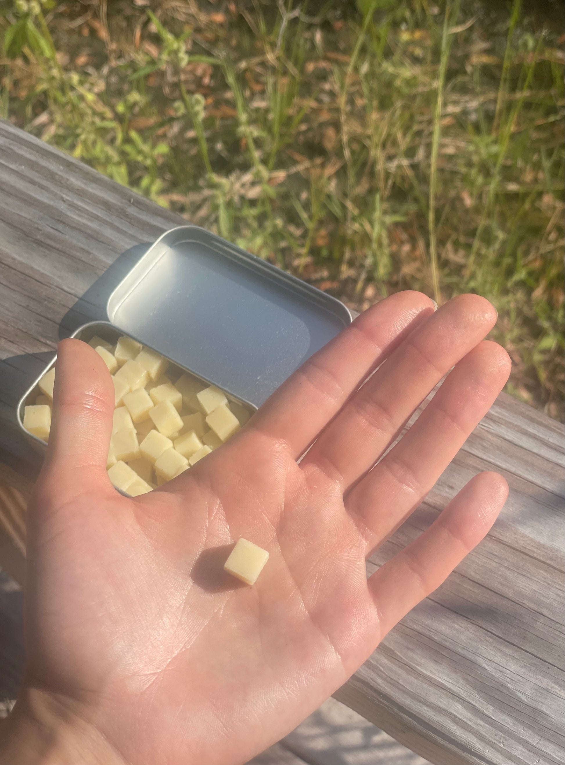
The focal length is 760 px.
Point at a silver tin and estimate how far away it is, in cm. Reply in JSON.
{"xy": [217, 315], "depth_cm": 29.6}
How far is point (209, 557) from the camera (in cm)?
23.2
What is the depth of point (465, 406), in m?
0.251
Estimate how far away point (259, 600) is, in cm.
23.1
